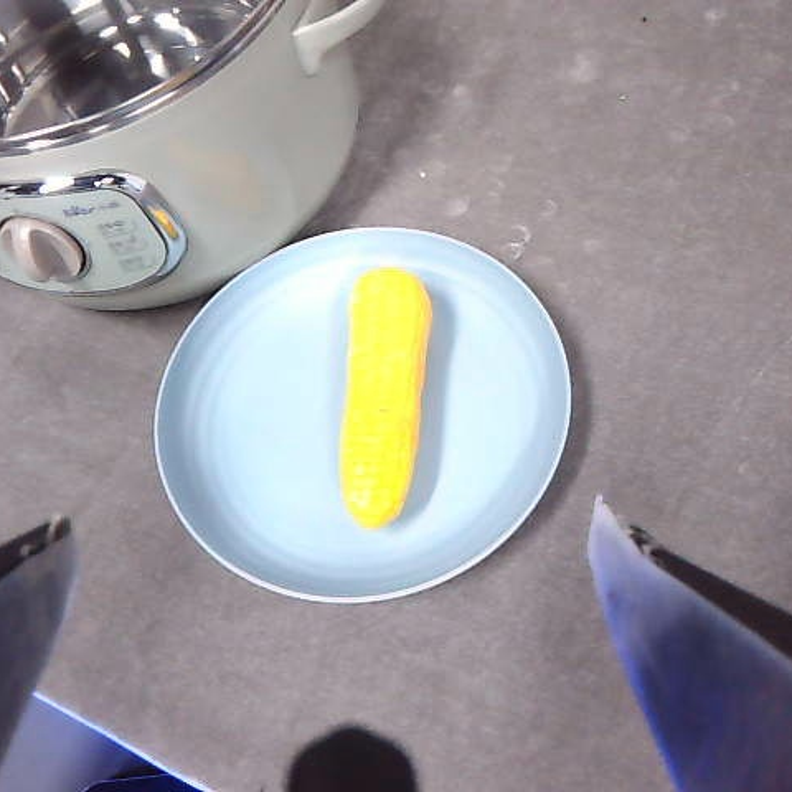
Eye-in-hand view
> Would a small pan to the left move the steamer closer to the edge of the picture?
Options: yes | no
no
> Is the pixel column number of the plate at pixel (245, 428) higher than that of the image's centre column?
Options: yes | no
no
> If the robot was trying to centre the steamer, did its aim overshoot to the right?
Options: yes | no
yes
> With col = 1 - int(2 * x / width), which index would the plate at pixel (245, 428) get, column 0 or column 1?
Options: column 1 | column 0
column 1
